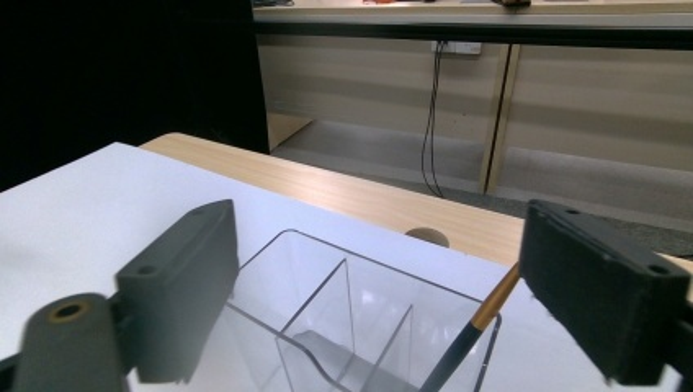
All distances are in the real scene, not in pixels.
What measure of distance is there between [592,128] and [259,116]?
1.240m

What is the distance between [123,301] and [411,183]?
64.05 inches

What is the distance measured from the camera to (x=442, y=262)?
0.321 meters

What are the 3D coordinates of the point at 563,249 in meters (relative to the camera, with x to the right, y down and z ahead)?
(0.050, 0.013, 0.081)

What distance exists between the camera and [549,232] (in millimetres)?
86

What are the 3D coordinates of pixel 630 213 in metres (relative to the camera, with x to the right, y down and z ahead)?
(1.113, 0.072, 1.378)

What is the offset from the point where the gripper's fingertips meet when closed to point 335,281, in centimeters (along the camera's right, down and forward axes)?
(-1.4, 4.1, 8.3)

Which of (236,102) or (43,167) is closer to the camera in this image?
(43,167)

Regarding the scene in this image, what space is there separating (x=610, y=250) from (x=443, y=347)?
0.141 metres

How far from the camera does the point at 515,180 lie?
5.200 feet

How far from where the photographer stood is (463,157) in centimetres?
160.0

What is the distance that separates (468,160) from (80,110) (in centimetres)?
150.7

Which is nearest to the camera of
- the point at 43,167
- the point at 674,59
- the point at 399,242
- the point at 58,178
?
the point at 399,242

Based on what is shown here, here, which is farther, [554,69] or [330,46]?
[330,46]

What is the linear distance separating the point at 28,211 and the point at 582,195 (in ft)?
5.661

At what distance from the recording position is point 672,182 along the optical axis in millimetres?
1450

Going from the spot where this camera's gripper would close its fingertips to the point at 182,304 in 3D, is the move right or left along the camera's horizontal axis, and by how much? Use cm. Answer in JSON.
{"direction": "left", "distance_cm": 3.9}

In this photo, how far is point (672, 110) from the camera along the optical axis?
1.099 meters

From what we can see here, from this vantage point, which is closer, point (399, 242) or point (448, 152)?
point (399, 242)

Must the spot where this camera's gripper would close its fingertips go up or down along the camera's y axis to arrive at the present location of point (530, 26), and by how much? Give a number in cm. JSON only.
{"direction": "up", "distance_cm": 40.1}

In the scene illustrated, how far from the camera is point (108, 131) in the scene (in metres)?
1.298

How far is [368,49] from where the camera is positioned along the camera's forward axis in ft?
4.811

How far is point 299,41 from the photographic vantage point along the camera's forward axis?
161.1 centimetres

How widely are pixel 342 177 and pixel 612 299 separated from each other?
438 millimetres

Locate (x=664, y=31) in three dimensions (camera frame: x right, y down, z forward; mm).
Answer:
(642, -329, 713)

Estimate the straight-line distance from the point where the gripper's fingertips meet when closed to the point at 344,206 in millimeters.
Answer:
329

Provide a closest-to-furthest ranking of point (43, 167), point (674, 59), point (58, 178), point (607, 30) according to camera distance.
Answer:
1. point (58, 178)
2. point (607, 30)
3. point (674, 59)
4. point (43, 167)
